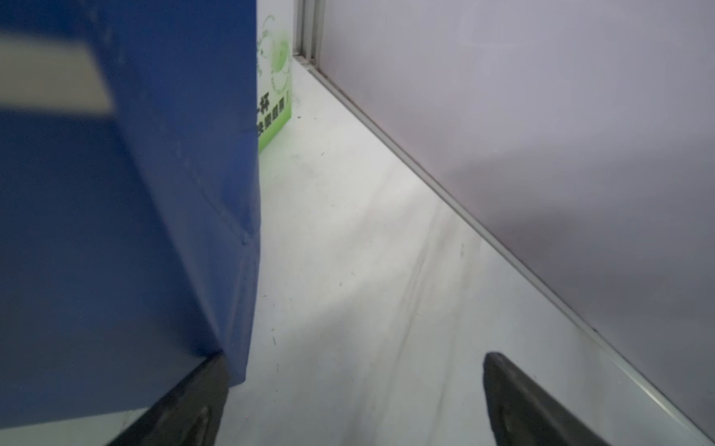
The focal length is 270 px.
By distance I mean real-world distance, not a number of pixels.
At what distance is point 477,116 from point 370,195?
148 millimetres

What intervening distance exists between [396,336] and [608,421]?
0.149 metres

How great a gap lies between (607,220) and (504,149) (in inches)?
4.15

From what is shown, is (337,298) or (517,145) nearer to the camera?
(337,298)

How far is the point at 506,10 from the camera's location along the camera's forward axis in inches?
9.60

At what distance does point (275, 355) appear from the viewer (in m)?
0.165

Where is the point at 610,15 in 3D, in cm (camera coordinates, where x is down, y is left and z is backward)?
(-14.3, -18.6, -20.0)

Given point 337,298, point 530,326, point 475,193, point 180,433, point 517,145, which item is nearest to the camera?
point 180,433

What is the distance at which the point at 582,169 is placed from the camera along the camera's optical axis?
0.246 metres

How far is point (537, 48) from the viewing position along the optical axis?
0.239m

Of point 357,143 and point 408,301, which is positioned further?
point 357,143

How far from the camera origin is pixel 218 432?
0.454 ft

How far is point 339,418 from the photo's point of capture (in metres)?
0.154

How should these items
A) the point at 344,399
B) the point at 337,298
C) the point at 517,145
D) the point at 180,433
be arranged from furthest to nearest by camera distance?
the point at 517,145 → the point at 337,298 → the point at 344,399 → the point at 180,433

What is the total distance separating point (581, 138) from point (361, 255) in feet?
0.701

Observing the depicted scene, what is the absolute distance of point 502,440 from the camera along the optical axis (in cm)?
8.7

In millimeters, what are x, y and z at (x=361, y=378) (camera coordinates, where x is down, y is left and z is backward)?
(88, -2, -168)

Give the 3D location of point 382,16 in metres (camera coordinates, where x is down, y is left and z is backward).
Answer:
(-0.246, -0.032, -0.341)

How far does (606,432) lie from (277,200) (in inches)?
10.93

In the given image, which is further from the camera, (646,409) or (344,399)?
(646,409)

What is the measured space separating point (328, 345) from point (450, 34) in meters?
0.307

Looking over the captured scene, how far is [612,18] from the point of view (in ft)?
0.655

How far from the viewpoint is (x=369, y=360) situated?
0.577 ft
